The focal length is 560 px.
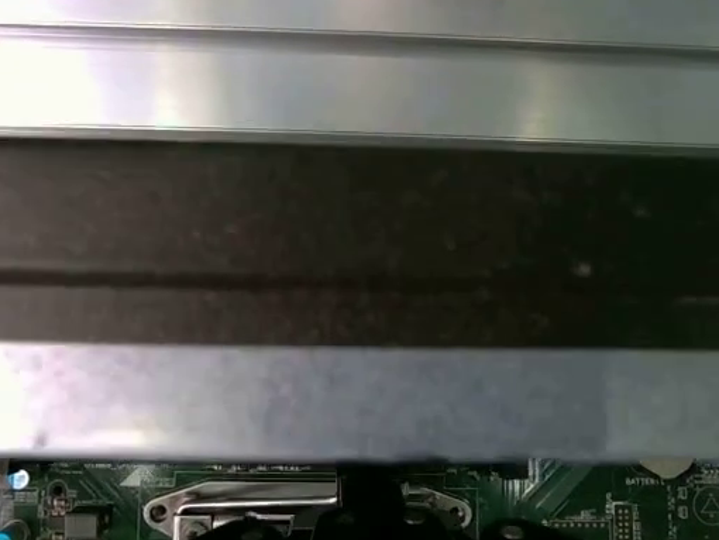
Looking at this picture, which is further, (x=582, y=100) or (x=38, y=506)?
(x=582, y=100)

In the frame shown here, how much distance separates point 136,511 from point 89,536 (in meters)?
0.014

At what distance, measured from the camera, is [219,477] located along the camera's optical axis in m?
0.174

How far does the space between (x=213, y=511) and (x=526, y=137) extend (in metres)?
0.175

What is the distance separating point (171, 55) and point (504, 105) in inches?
5.14

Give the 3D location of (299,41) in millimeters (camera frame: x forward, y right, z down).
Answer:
(214, -23, -89)

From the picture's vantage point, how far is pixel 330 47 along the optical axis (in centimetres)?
21.5

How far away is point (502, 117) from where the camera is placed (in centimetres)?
21.9

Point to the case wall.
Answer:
(336, 243)

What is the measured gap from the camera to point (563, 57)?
8.71 inches

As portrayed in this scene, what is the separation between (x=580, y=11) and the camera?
22.2 centimetres

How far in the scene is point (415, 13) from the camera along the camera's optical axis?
218 mm

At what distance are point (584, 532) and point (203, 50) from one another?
0.217 m

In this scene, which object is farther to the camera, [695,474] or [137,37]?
[137,37]

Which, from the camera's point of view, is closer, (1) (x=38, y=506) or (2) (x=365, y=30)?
(1) (x=38, y=506)

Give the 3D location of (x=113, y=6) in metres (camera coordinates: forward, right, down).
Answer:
(0.207, -0.095, -0.101)

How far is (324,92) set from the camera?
0.704ft

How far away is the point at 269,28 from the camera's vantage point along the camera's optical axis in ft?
0.698
